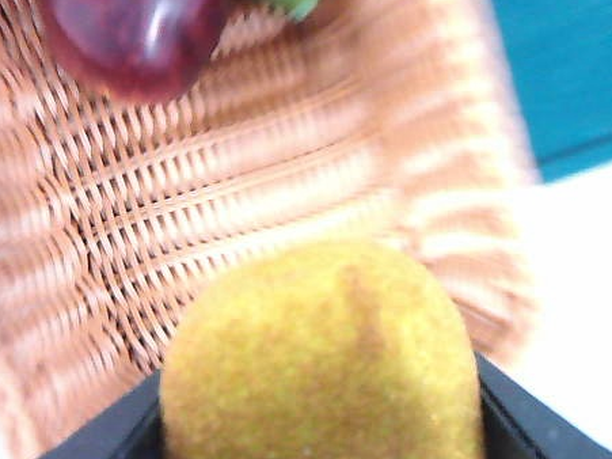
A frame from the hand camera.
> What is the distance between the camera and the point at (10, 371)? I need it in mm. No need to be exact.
210 millimeters
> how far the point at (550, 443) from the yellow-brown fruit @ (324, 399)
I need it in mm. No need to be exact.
32 millimeters
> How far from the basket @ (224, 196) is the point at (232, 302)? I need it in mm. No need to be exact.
172 millimeters
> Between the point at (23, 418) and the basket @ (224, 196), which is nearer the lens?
the point at (23, 418)
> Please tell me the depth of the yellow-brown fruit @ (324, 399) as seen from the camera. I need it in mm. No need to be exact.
85 millimeters
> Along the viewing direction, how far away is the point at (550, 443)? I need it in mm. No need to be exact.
85 millimeters
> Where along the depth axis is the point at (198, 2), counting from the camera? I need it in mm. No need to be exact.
205 millimeters
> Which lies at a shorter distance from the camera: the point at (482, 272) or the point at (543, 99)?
the point at (482, 272)
